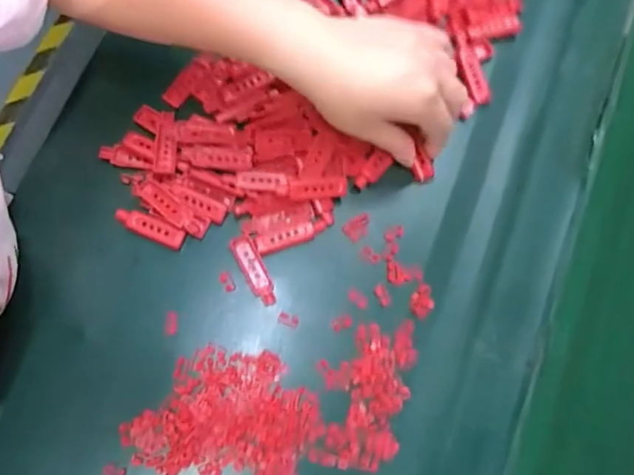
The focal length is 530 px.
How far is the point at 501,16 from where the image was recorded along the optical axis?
471mm

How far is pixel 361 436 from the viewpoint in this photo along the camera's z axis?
36.1 centimetres

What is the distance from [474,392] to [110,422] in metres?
0.259

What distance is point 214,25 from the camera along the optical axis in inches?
13.28

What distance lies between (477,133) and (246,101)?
0.646ft

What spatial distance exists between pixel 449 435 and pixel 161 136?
30.9cm

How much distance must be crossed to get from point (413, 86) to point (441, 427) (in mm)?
240

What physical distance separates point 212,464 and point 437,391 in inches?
6.86

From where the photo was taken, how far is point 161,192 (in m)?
0.394

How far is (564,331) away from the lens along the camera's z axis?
3.191 feet

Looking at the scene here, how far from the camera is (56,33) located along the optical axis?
125.0 centimetres

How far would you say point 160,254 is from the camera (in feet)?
1.271

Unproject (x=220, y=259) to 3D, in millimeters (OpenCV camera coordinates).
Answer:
(-73, 17, 389)

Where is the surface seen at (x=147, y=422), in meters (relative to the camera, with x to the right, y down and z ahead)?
(-0.116, 0.127, 0.345)

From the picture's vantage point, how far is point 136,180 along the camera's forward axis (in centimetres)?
39.7

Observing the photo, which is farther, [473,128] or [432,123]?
[473,128]

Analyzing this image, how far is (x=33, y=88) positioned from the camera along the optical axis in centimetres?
118.8

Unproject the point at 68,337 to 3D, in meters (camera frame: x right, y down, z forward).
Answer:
(-0.180, 0.072, 0.362)

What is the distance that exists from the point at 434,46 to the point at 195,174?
0.190 metres

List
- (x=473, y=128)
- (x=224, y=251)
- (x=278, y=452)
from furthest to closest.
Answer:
(x=473, y=128)
(x=224, y=251)
(x=278, y=452)

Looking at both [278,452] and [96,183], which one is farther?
[96,183]

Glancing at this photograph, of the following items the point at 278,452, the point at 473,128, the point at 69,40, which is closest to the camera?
the point at 278,452

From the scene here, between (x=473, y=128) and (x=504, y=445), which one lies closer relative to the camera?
(x=504, y=445)
